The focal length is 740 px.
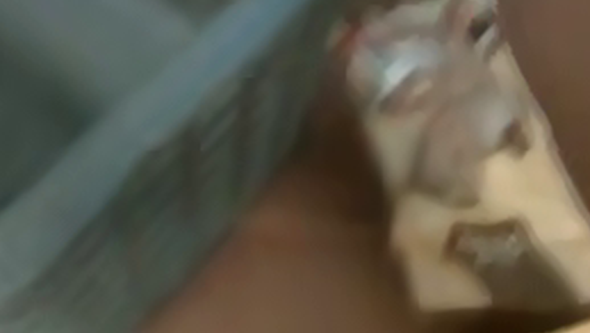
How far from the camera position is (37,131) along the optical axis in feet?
1.48

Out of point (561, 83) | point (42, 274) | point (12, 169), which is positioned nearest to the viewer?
point (42, 274)

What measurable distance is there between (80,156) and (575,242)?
38.1 cm

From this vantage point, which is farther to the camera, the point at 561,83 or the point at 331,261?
the point at 561,83

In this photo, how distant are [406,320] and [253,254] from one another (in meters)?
0.10

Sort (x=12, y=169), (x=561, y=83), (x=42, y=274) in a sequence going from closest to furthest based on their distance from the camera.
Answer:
(x=42, y=274)
(x=12, y=169)
(x=561, y=83)

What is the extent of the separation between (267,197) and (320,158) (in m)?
0.04

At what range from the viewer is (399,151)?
0.48 metres

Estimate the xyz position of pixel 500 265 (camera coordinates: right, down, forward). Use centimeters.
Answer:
(12.6, 6.0, 46.6)

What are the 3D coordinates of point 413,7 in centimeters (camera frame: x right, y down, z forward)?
(8.1, -11.0, 51.0)

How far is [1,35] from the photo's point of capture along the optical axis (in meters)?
0.48

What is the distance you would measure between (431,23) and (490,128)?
0.08 metres

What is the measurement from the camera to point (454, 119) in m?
0.47

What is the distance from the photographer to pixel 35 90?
465mm

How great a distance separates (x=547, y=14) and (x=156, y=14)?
29.3cm

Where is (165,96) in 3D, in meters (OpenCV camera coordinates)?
(-0.032, -0.017, 0.180)

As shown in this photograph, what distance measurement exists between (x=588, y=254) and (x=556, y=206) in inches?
1.37

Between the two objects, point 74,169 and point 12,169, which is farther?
point 12,169

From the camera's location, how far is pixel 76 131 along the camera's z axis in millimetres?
454

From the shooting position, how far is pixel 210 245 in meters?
0.44

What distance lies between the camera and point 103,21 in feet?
1.61

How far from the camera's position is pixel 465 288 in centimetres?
41.0
